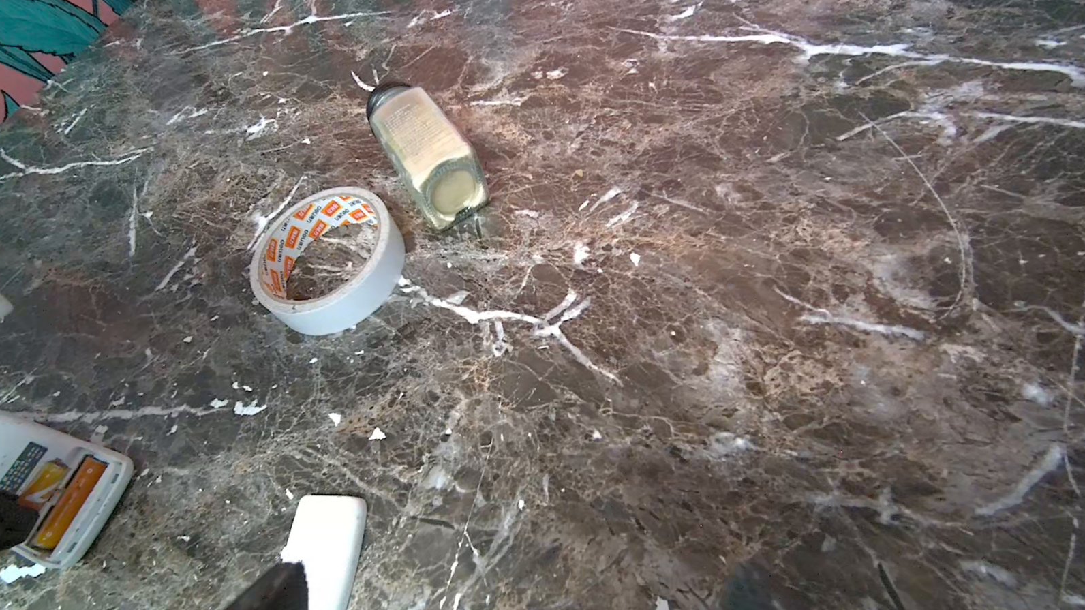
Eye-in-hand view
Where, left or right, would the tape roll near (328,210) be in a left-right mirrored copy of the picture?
right
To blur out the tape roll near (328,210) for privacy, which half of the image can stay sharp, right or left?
right
